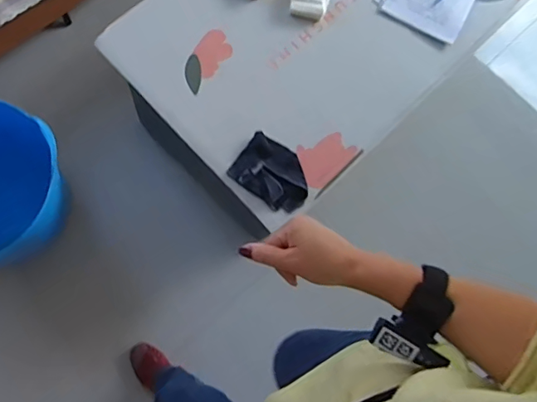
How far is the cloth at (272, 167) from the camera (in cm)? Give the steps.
Opposite edges: (242, 150), (307, 198)
Physical size ≈ 20.0 cm
Size in the image = √((307 − 242)² + (198 − 150)²) = 81 px
Focal length ≈ 490 px
Depth = focal length × physical size / size in the image = 490 × 20.0 / 81 = 121.0 cm
